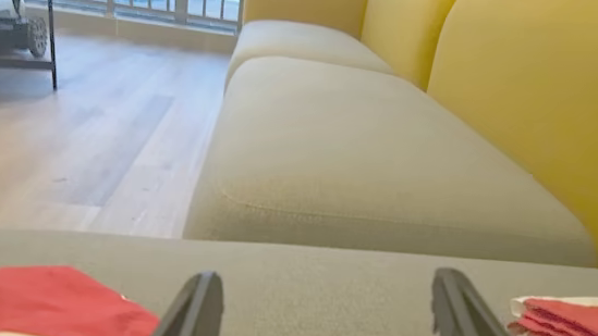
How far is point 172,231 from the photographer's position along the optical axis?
130.4 centimetres

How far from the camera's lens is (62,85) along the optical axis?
243.5 centimetres

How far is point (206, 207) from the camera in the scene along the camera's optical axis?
698 millimetres

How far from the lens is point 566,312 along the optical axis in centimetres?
33.6

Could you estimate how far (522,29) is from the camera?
115.8cm

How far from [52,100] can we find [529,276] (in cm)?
211.7

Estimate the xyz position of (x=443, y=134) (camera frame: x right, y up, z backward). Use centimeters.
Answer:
(28.1, 6.4, -103.3)

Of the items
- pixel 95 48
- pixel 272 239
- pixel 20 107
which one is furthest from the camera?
pixel 95 48

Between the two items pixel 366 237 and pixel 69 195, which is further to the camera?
pixel 69 195

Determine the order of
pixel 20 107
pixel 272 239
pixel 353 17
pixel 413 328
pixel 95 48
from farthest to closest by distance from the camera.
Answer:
pixel 95 48 → pixel 353 17 → pixel 20 107 → pixel 272 239 → pixel 413 328

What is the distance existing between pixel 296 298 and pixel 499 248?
398 mm

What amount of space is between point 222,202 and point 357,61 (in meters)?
1.29

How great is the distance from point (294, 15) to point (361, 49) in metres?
0.88

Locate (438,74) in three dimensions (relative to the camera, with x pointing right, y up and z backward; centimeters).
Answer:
(42.2, 27.9, -163.5)

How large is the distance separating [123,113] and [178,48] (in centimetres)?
170.9

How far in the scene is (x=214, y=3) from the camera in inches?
158.14

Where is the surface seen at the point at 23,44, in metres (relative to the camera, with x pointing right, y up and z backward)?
(-1.317, 0.589, -2.692)

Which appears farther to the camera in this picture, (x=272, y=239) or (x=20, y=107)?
(x=20, y=107)

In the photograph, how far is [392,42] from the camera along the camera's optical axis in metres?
2.17

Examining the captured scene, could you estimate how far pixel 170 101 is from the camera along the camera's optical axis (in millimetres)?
2431

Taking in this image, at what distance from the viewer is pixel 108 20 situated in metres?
3.87

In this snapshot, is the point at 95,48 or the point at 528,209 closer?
the point at 528,209

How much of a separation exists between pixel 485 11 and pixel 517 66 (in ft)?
0.99
